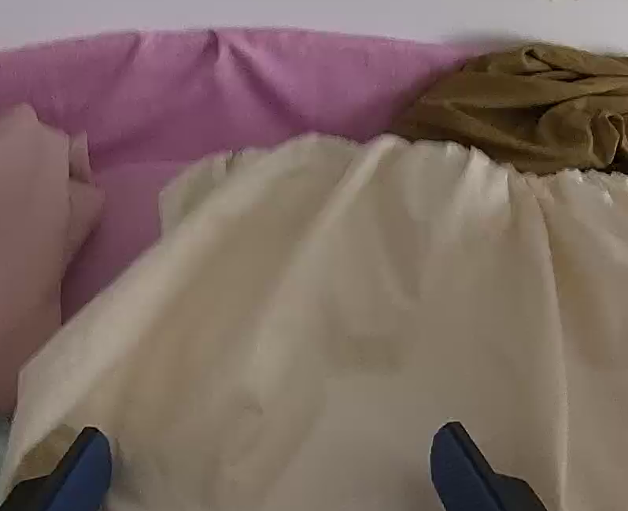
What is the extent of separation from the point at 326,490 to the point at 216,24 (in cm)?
31.4

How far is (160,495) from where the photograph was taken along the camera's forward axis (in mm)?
101

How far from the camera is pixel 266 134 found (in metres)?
0.349

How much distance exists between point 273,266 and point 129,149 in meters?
0.222

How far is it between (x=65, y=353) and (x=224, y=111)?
10.06 inches

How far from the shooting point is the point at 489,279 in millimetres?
154

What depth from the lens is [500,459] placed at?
11.4 cm

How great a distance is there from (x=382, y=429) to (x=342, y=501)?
2.3 centimetres

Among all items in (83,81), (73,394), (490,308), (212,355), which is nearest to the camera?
(73,394)

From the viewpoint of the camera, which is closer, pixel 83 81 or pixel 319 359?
pixel 319 359

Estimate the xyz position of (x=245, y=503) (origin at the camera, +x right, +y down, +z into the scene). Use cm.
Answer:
(-1.5, 5.8, 10.2)

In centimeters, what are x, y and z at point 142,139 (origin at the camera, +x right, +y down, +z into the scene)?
(-11.9, -8.4, 31.9)

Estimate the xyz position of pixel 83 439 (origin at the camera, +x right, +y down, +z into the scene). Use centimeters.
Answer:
(-5.1, 4.0, 9.2)

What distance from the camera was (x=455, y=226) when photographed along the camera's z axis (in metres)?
0.166

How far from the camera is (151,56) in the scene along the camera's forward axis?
300mm

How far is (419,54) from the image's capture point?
1.210 feet

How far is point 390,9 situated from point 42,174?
0.943 ft

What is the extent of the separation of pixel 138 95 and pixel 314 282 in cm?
23.4

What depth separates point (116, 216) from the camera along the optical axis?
0.232 meters

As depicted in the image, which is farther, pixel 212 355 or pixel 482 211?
pixel 482 211

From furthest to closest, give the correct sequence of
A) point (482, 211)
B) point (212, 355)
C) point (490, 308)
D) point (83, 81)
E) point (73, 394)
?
point (83, 81) → point (482, 211) → point (490, 308) → point (212, 355) → point (73, 394)

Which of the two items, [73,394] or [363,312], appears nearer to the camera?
[73,394]

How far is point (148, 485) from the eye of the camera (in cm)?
10.3
